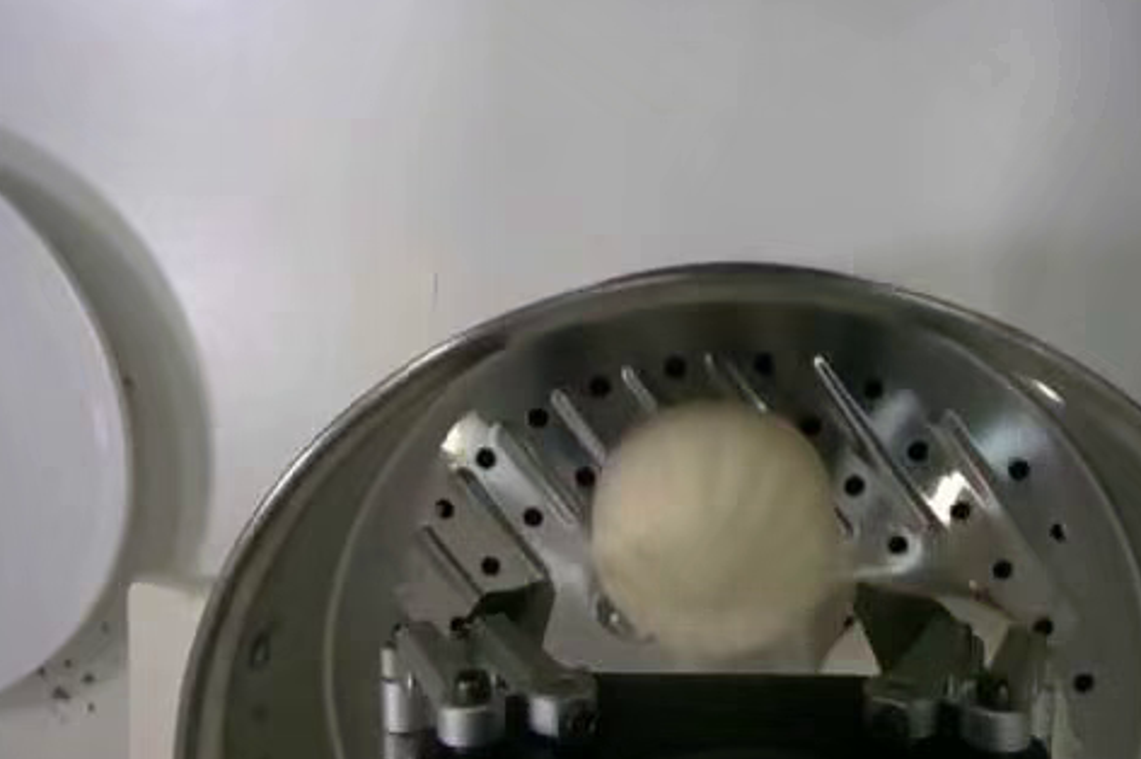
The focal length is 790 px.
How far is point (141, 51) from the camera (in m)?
0.384
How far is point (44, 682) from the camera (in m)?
0.454
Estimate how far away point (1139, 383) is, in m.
0.390
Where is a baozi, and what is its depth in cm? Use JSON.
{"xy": [716, 532], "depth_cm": 21.8}
